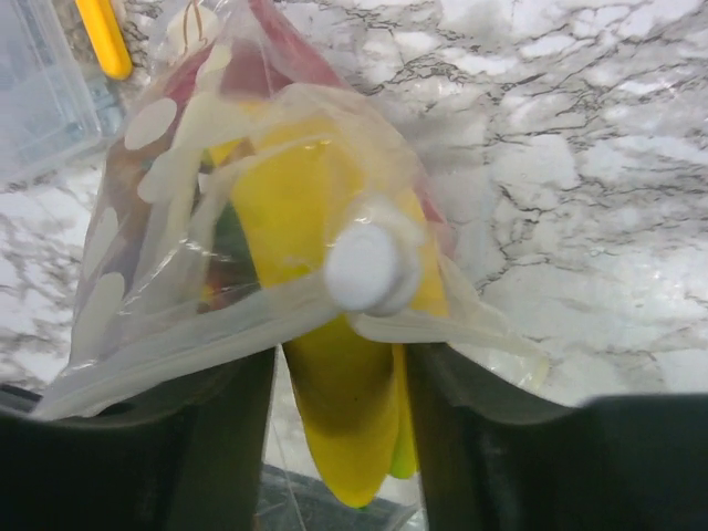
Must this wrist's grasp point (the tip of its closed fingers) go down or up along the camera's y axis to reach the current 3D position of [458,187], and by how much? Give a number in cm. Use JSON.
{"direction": "up", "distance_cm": 6.6}

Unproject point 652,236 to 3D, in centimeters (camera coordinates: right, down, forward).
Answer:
(15.4, -1.7, 22.4)

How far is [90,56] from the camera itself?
28.7 centimetres

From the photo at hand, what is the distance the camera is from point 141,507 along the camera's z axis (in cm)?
6.0

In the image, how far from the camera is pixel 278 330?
111mm

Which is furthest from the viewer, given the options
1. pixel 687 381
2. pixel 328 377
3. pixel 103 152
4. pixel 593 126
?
pixel 103 152

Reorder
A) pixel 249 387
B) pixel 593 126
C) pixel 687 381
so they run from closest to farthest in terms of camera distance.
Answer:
pixel 249 387 < pixel 593 126 < pixel 687 381

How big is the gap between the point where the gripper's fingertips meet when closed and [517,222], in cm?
14.3

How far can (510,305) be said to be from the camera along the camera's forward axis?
259 millimetres

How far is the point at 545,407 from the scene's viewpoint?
0.070 meters

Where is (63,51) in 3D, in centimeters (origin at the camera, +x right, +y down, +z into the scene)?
(-18.6, -13.7, 27.3)

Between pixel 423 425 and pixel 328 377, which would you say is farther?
pixel 328 377

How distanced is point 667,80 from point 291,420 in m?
0.321

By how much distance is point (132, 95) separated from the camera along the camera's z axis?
0.304 m

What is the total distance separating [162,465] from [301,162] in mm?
89

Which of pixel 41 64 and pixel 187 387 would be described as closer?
pixel 187 387

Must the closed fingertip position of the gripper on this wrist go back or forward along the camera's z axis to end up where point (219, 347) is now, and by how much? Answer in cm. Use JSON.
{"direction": "back", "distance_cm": 3.9}

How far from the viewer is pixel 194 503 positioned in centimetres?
7.4

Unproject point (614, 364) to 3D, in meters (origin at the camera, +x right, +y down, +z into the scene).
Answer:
(0.149, 0.056, 0.249)

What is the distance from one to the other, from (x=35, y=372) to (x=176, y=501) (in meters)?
0.487

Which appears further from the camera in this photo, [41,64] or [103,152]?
[103,152]

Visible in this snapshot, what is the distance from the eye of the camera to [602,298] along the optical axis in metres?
0.241

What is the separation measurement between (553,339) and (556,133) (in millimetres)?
117

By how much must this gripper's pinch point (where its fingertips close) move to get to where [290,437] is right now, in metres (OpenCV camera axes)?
(-0.047, 0.117, 0.199)

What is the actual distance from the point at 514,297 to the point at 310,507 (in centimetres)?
24.6

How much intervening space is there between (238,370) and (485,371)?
0.181 feet

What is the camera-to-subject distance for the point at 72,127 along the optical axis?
0.282 meters
